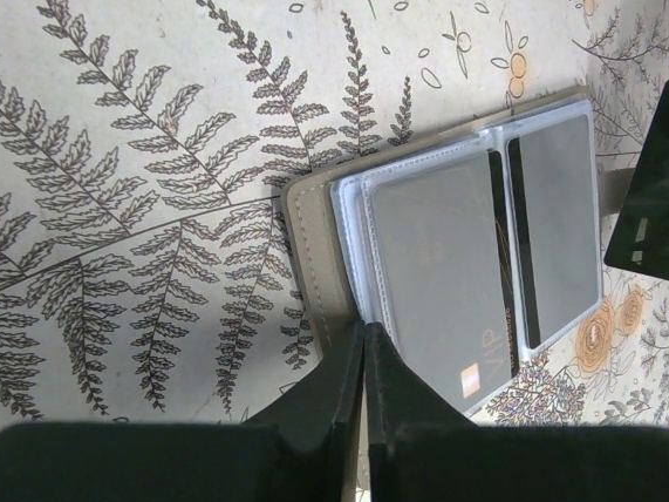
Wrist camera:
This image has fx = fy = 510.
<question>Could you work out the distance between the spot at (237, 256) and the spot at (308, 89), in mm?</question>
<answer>48mm</answer>
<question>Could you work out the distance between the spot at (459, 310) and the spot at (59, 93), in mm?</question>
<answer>124mm</answer>
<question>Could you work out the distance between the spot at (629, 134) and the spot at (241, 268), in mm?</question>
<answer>217mm</answer>
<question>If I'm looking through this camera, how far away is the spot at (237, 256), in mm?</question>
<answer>130mm</answer>
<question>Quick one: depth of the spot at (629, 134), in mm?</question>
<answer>245mm</answer>
